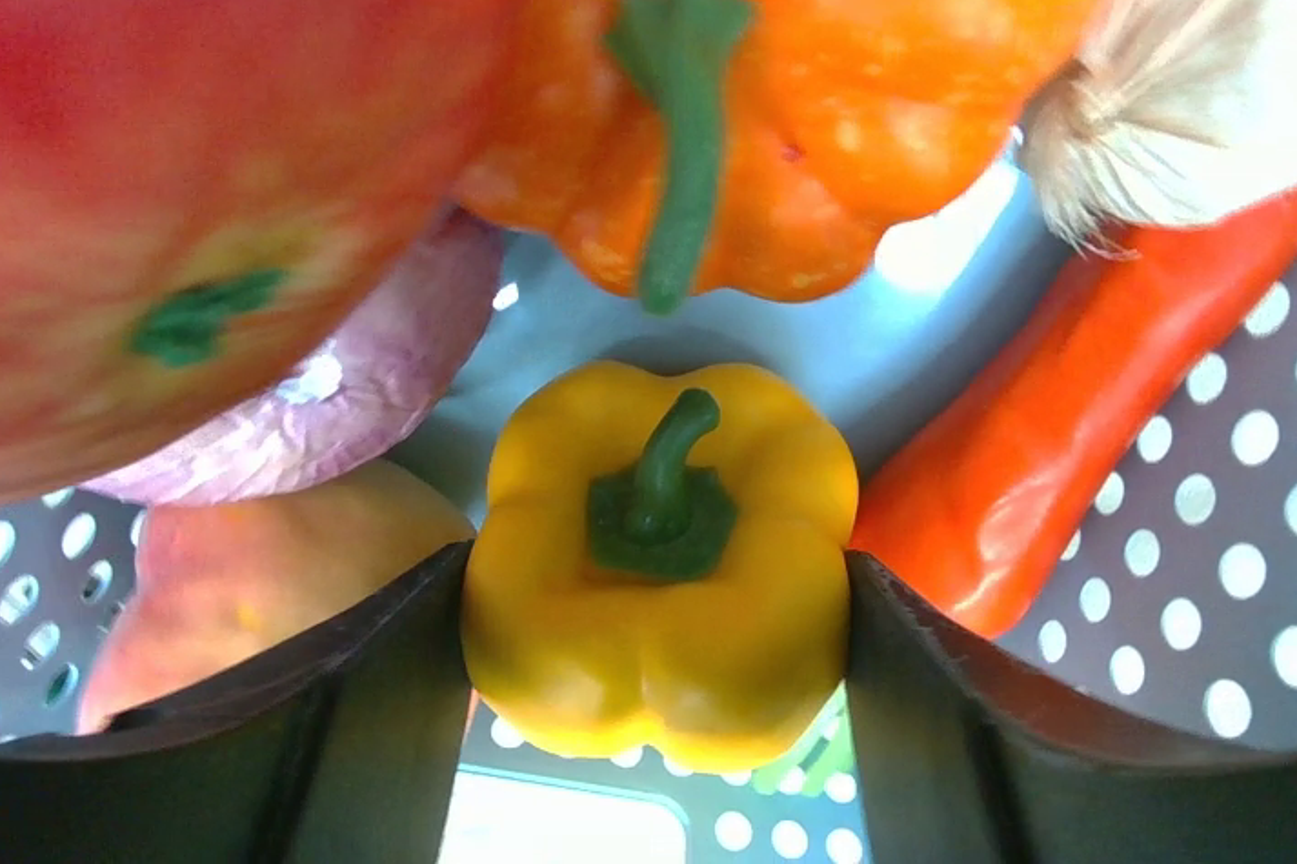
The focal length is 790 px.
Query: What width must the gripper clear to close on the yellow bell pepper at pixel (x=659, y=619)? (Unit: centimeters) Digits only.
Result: 5.9
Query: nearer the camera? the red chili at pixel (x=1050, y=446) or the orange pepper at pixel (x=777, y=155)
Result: orange pepper
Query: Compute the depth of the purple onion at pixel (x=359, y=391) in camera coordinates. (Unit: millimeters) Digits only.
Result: 112
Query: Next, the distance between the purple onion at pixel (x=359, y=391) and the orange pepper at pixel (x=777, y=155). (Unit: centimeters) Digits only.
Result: 6.8
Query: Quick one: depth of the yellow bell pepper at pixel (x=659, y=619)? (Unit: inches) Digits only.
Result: 4.6
